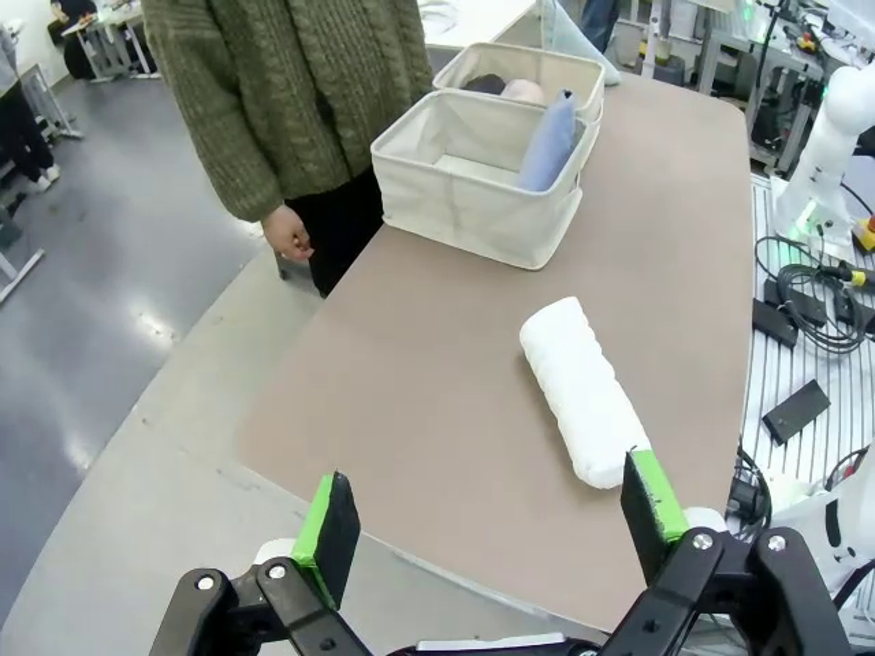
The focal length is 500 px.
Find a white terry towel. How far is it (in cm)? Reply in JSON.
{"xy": [599, 424], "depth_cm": 49.2}
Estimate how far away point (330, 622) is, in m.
0.077
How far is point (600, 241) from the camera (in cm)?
73.7
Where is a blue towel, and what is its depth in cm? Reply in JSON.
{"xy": [551, 146], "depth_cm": 66.1}
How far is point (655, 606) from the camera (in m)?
0.074
